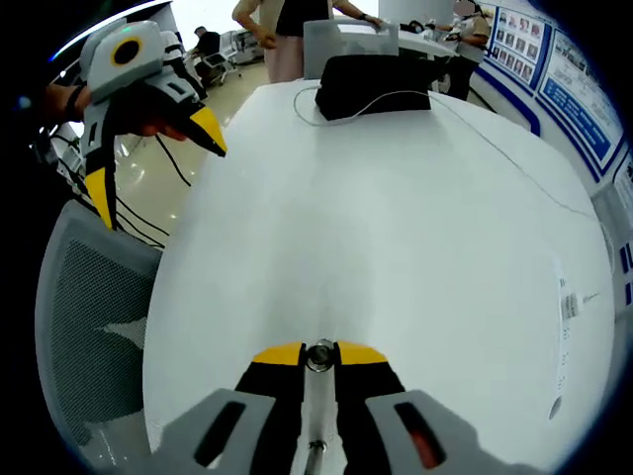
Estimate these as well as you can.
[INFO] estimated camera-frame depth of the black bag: 24.2 cm.
